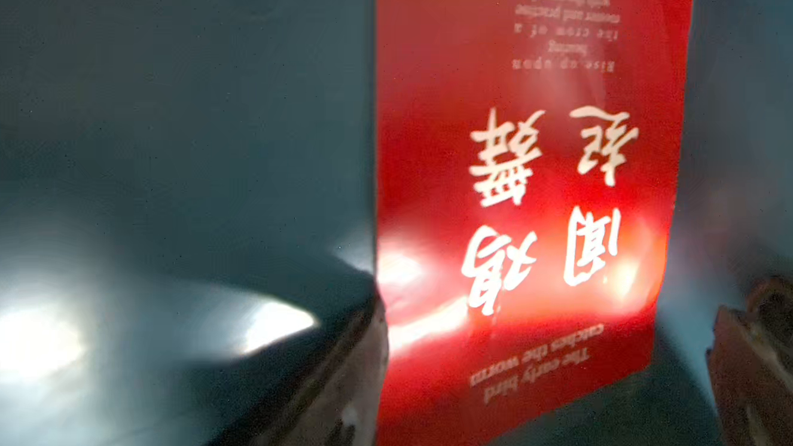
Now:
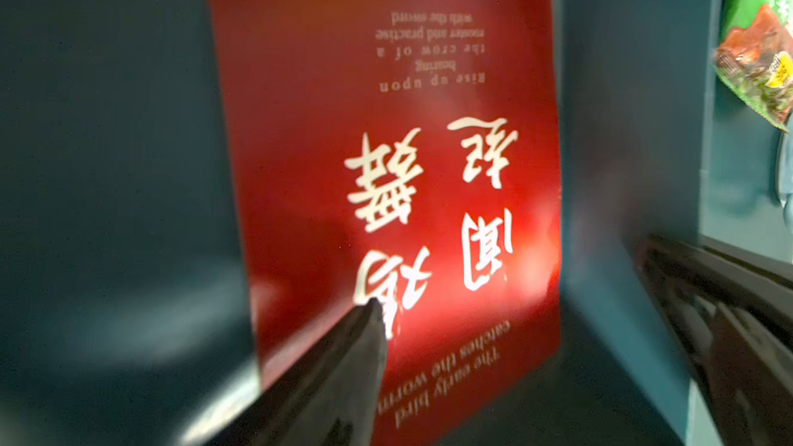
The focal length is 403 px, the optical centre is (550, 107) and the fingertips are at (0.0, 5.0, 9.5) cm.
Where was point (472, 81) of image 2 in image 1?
[601, 69]
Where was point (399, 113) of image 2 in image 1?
[527, 93]
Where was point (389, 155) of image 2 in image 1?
[512, 133]
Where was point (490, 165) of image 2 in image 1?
[606, 160]
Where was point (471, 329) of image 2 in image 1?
[565, 324]
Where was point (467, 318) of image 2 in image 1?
[562, 312]
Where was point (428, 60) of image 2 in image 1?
[561, 42]
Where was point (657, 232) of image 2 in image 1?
[783, 273]
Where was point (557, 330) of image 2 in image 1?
[649, 347]
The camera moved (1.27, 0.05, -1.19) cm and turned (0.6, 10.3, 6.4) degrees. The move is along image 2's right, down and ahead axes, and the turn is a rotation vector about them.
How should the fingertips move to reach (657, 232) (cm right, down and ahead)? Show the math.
In image 1: (783, 273)
Lens distortion: small
With the camera's turn undone = (783, 273) rotated by (-0.6, -10.3, -6.4) degrees = (711, 243)
Disparity in x = 711 − 657 = 54 px
Pixels from centre = 711 − 550 = 161 px
Depth = (focal length × move right − pixels from centre × move ahead) ÷ disparity = (403 × 1.27 − 161 × (-1.19)) ÷ 54 = (511.81 − (-191.59)) ÷ 54 = 703.4 ÷ 54 = 13.0 cm
Right of the camera ≈ 3.5 cm
Down from the camera ≈ 3.8 cm
From the fingertips = (right, down, depth) − fingertips = (3.5, 3.8, 13.0) − (0.0, 5.0, 9.5) = (3.5, -1.2, 3.5) cm
Between the fingers? no
